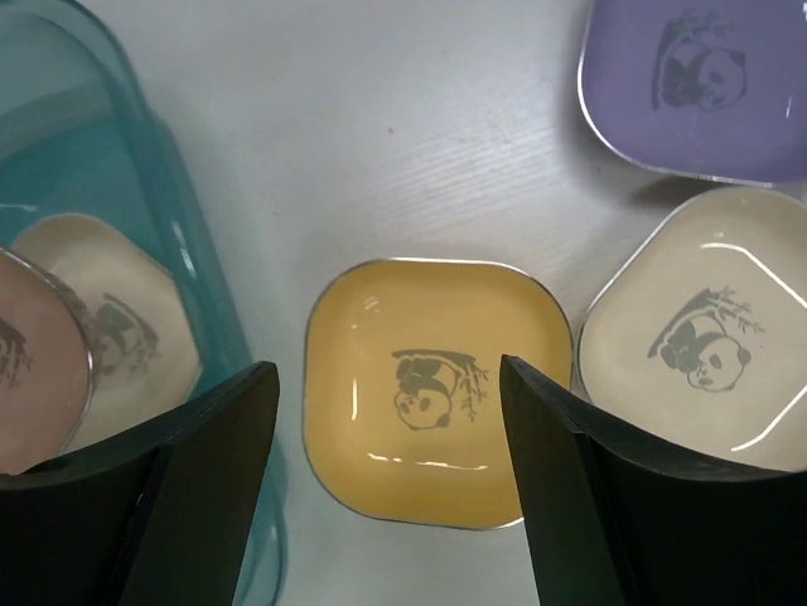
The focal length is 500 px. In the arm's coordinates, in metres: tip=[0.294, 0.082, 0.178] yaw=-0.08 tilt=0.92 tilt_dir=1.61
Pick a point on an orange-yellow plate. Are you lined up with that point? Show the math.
Orange-yellow plate: pixel (410, 337)
Where the gripper would land, going straight down: (438, 349)
Error right in the image ≈ -0.017 m
Error up in the image ≈ 0.008 m
Image right, in the arm's axes = (cos(yaw), sin(yaw)) = (cos(-0.08), sin(-0.08)) = (0.997, -0.080)
Image up, in the arm's axes = (-sin(yaw), cos(yaw)) = (0.080, 0.997)
Move = error right × image right + error up × image up = -0.017 × (0.997, -0.080) + 0.008 × (0.080, 0.997) = (-0.016, 0.009) m
Goal = tip + move = (0.294, 0.082) + (-0.016, 0.009) = (0.278, 0.091) m
Distance to move = √((-0.016)² + 0.009²) = 0.018 m
Lined up (within 0.02 m)? 0.018 < 0.02, so yes
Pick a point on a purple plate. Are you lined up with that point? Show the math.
Purple plate: pixel (694, 87)
Where the gripper would land, going straight down: (438, 349)
Error right in the image ≈ 0.145 m
Error up in the image ≈ 0.145 m
Image right, in the arm's axes = (cos(yaw), sin(yaw)) = (cos(-0.08), sin(-0.08)) = (0.997, -0.080)
Image up, in the arm's axes = (-sin(yaw), cos(yaw)) = (0.080, 0.997)
Move = error right × image right + error up × image up = 0.145 × (0.997, -0.080) + 0.145 × (0.080, 0.997) = (0.156, 0.133) m
Goal = tip + move = (0.294, 0.082) + (0.156, 0.133) = (0.450, 0.215) m
Distance to move = √(0.156² + 0.133²) = 0.205 m
Lined up (within 0.02 m)? 0.205 ≥ 0.02, so no
